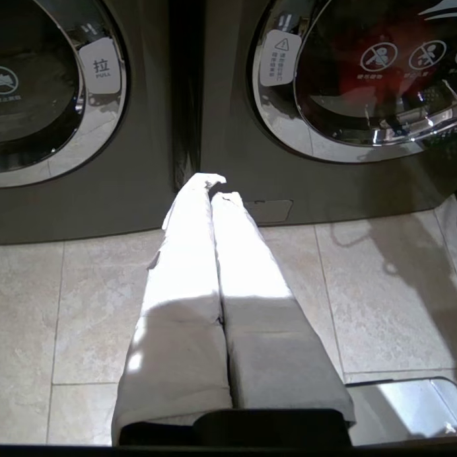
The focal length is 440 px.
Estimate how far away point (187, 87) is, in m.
0.81
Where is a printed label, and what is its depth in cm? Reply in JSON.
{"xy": [282, 43], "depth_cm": 63.2}
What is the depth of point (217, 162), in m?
0.91
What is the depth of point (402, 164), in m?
0.95
